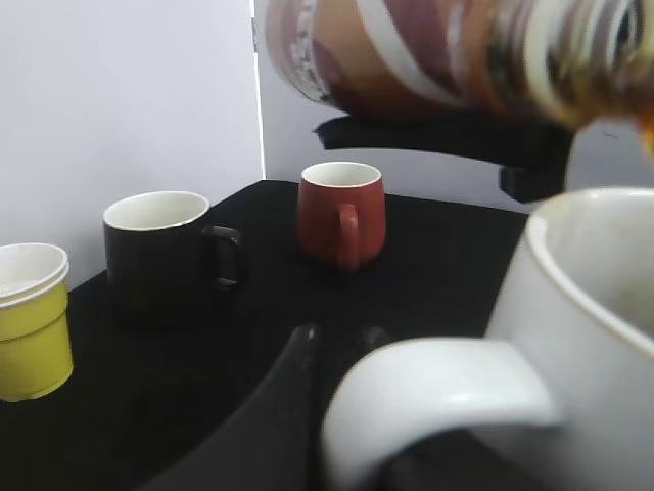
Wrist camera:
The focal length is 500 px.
Q1. Verify: width of the orange-red mug near 341,204 > 7 inches?
a. Yes
b. No
A1. b.

Q2. The orange-red mug near 341,204 is how far from the camera?
a. 10.5 inches
b. 18.1 inches
A2. b.

